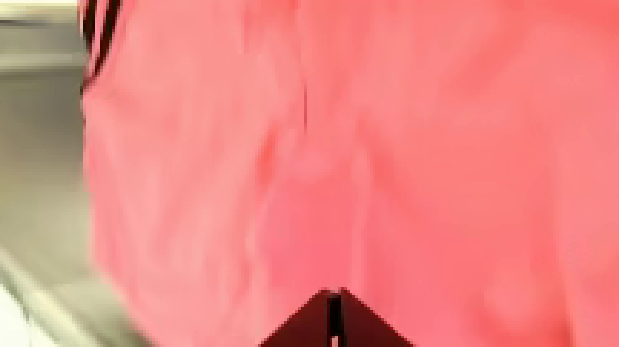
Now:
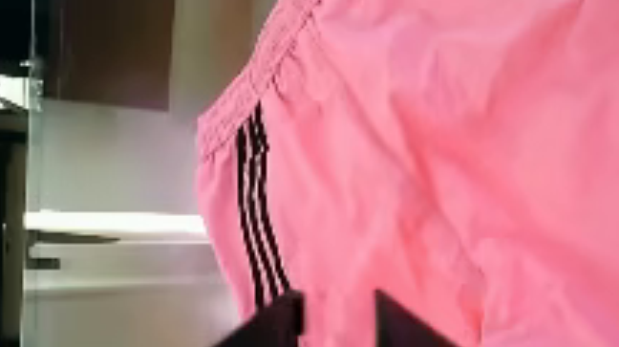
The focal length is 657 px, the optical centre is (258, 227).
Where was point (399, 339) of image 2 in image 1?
on the gripper
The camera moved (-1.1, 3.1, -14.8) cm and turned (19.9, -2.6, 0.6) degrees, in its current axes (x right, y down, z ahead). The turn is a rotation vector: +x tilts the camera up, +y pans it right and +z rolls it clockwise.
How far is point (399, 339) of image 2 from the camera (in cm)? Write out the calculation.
In image 1: it moves with the camera, so can't triangulate
Depth ≈ 13.5 cm
